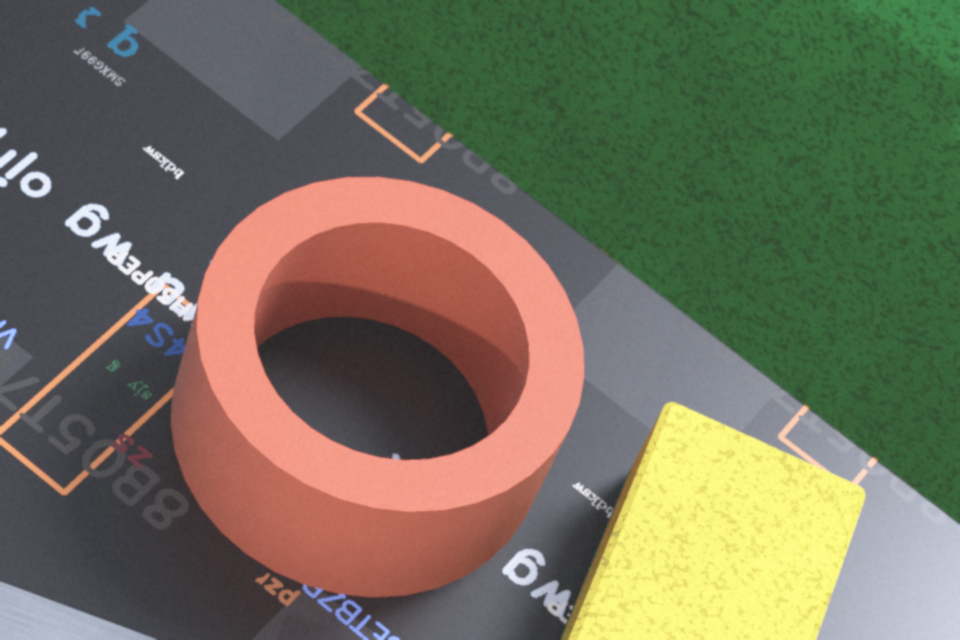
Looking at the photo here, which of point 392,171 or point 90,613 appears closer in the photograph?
point 90,613

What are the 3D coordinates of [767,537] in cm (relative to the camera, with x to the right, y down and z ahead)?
(7.8, 5.9, 79.8)

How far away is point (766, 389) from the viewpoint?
34.44 inches

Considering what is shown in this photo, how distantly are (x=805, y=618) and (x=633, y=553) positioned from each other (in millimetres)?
49

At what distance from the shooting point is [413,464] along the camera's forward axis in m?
0.78

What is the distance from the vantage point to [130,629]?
2.571ft

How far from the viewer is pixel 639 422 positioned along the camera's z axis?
0.86 metres

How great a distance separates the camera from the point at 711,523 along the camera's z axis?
0.80 metres

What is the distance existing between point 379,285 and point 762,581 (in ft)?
0.46

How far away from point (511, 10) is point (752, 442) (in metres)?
0.42

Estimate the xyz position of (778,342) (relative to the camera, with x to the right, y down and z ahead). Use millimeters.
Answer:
(124, 9, 1224)

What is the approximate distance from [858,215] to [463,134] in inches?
7.88

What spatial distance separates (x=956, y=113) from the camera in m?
1.08

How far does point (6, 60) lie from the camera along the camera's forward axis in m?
0.88

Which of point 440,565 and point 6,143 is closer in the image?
point 440,565

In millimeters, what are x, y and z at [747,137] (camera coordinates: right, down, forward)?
(105, -72, 1159)

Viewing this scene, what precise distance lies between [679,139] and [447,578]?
0.41 metres

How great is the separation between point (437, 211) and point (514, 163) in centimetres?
44.0

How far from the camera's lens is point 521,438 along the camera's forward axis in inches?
31.00

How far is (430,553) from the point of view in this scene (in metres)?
0.79
